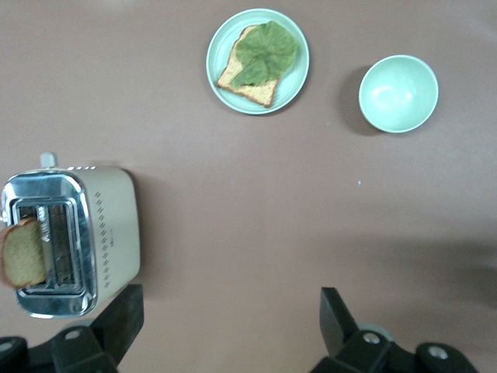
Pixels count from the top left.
Prompt: how far left or right do the fingers have to go to be in line with the toaster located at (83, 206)
[a] right by 26.2 cm
[b] left by 26.2 cm
Response: b

Prompt: Determine the axial distance between the fingertips and the toaster.
[a] 8.0 cm
[b] 32.2 cm
[c] 64.8 cm
[d] 16.0 cm
Response: b

Prompt: How much should the hand move up or down, in its own frame, to line up with the toaster (centimeters)?
Response: Up by 0.7 cm

